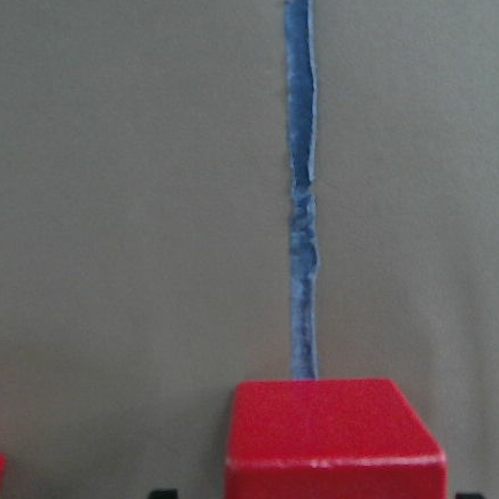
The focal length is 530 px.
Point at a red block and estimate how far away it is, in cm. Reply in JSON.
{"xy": [308, 438], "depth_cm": 12.1}
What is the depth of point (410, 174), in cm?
16.4
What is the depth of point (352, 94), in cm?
16.2
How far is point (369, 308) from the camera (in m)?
0.166
